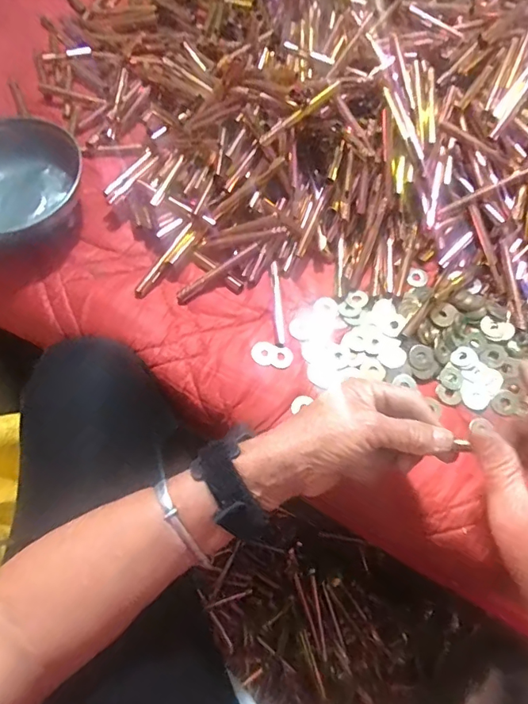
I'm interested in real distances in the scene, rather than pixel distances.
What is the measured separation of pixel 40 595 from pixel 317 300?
0.32 m

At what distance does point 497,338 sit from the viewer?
1.421ft

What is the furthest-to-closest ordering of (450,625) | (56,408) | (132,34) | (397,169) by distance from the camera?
(450,625), (132,34), (397,169), (56,408)

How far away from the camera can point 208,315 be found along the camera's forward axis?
0.45m

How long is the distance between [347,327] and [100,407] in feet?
0.78

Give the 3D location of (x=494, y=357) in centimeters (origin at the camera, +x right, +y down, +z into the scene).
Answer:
(20.7, 0.5, 43.1)

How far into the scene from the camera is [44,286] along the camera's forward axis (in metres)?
0.46

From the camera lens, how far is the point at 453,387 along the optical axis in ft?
1.39

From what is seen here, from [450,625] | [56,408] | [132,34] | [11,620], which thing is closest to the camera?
[11,620]

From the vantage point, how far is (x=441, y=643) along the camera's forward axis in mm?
698

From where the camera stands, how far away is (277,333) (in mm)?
444

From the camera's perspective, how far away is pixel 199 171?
0.47 m

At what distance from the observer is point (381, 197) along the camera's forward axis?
464 mm

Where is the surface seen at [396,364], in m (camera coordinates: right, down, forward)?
(0.117, 0.011, 0.425)

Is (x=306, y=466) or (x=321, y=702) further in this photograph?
(x=321, y=702)

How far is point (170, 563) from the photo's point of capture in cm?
30.9

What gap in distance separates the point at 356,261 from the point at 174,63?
0.30 meters

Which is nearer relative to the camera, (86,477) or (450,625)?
(86,477)

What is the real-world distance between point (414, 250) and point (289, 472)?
0.915ft

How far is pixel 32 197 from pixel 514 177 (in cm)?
47.9

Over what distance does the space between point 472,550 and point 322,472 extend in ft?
0.51

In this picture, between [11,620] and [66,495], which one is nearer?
[11,620]

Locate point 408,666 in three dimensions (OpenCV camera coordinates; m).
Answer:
(0.203, 0.441, 0.672)
